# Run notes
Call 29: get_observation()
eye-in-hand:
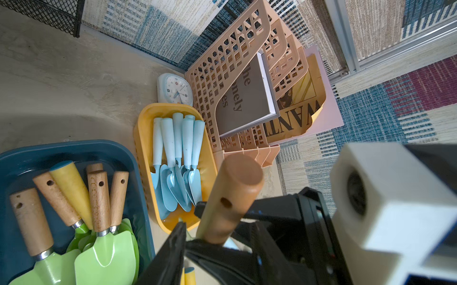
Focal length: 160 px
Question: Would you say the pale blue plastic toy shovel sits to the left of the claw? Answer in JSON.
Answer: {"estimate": true}

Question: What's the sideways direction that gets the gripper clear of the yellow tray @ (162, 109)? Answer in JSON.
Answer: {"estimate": "right"}

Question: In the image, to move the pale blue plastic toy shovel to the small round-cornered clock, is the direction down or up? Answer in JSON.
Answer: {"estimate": "up"}

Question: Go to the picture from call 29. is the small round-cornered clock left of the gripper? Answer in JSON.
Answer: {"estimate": true}

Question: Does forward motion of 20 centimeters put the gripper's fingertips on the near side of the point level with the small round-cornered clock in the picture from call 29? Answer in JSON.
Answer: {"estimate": true}

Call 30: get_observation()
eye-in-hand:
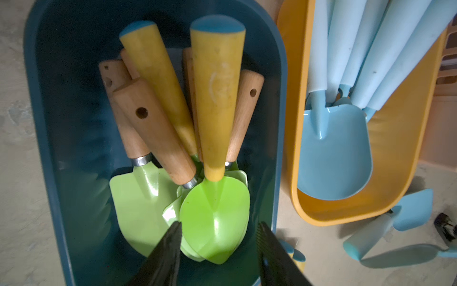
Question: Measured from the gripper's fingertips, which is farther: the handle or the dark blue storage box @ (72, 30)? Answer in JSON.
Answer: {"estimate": "dark blue storage box"}

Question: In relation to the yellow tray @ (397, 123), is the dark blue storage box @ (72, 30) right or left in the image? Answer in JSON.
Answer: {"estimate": "left"}

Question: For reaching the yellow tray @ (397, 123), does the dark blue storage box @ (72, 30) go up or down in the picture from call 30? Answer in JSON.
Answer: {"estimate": "down"}

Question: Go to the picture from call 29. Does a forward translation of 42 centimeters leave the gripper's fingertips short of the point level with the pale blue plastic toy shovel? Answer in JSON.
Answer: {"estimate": false}

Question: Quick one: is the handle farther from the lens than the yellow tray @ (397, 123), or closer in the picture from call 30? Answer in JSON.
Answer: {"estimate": "closer"}

